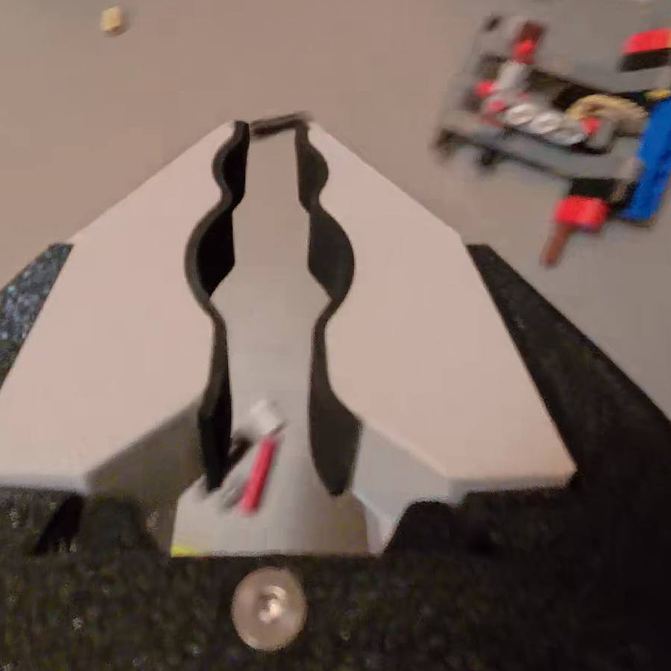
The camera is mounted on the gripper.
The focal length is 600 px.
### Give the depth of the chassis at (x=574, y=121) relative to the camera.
The camera is 7.6 inches from the chassis at (x=574, y=121).

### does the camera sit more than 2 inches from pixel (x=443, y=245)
Yes

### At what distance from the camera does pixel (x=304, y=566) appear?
2.3 inches or so.

